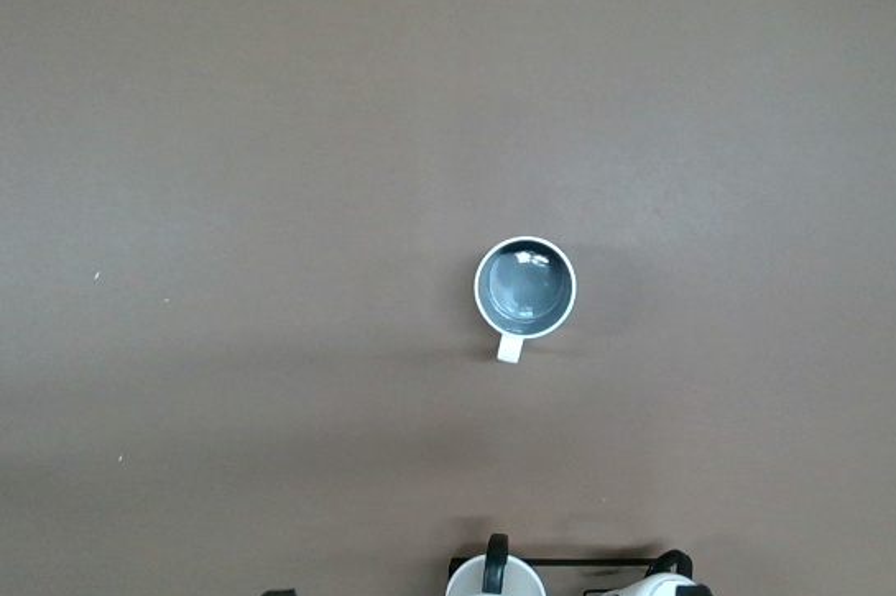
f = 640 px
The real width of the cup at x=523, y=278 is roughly 87 millimetres.
